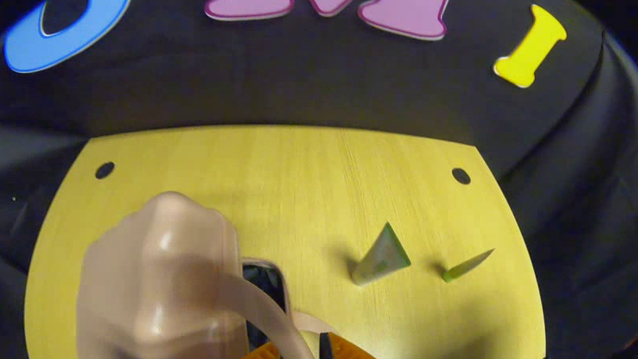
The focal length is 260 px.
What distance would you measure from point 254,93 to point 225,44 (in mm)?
128

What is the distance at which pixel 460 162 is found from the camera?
1.891 feet

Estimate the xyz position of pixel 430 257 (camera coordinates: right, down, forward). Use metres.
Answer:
(0.199, 0.149, 0.398)

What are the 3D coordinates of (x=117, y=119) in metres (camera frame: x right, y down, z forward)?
(-0.425, -0.172, 0.408)

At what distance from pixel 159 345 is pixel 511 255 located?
661mm

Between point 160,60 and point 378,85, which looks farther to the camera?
point 378,85

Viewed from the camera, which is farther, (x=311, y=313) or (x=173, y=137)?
(x=173, y=137)

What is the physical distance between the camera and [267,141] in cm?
50.4

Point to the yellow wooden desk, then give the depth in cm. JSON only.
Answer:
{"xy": [308, 191], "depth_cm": 44.6}

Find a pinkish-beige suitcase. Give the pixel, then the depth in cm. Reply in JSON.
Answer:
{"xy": [158, 311], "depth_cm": 11.5}

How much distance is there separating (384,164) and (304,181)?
17.5 cm

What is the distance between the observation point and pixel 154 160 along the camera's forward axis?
442 mm

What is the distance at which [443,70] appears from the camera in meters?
0.386

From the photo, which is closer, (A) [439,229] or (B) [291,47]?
(B) [291,47]

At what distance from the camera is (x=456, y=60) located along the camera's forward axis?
0.357 meters

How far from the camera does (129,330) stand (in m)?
0.101

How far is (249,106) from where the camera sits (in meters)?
0.459

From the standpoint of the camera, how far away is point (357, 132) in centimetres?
55.7

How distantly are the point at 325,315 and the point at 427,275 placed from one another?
0.192 metres
